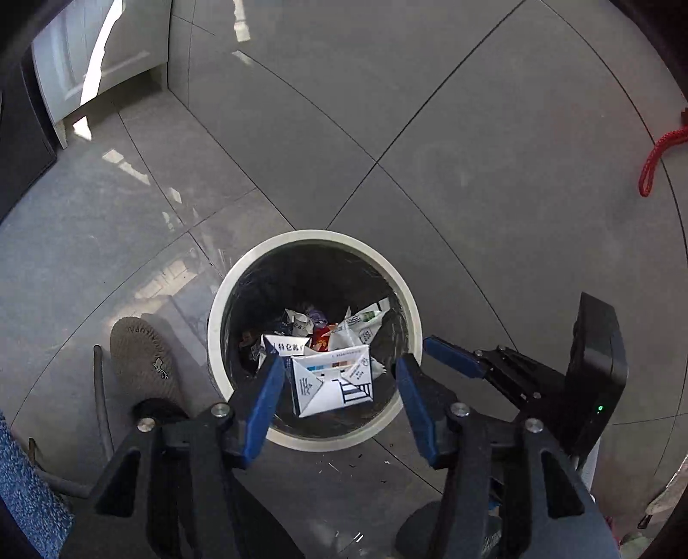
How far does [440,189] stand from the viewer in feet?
0.937

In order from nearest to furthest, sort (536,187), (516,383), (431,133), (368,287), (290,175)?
1. (516,383)
2. (536,187)
3. (431,133)
4. (368,287)
5. (290,175)

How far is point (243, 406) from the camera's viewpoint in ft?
0.258

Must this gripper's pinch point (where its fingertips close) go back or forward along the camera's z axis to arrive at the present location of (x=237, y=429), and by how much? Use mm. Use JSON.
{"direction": "back", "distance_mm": 62}

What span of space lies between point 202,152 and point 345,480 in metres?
0.882

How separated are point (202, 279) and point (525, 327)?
1.923 ft

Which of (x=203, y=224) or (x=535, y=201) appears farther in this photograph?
(x=203, y=224)

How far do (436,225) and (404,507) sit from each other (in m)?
0.691

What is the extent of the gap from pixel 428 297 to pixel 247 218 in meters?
0.424

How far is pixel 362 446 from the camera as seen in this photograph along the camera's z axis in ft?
1.712

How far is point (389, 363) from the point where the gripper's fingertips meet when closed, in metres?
0.239

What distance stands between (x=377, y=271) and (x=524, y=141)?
0.236 meters

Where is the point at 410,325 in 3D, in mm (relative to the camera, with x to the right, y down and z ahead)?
(89, 45, 327)

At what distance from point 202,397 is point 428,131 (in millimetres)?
565

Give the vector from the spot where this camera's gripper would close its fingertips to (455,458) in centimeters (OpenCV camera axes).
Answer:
(3.3, 1.4, -7.1)

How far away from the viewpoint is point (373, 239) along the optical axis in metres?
0.434

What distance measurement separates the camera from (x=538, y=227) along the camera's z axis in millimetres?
219

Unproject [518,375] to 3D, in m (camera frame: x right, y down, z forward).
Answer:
(0.139, 0.067, 0.164)

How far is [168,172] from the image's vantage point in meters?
0.510

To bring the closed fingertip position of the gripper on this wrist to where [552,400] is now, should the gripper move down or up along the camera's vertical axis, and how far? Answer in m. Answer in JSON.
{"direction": "down", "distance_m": 0.045}

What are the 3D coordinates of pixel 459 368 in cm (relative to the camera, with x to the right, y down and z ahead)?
(9.5, 6.2, 18.8)

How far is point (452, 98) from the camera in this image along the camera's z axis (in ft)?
0.643

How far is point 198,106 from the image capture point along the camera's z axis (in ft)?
1.709

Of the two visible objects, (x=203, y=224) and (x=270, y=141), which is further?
(x=203, y=224)

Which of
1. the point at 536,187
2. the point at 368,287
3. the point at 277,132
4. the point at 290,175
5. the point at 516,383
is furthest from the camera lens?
the point at 290,175

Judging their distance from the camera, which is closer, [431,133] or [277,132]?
[431,133]

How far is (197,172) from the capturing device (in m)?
0.540
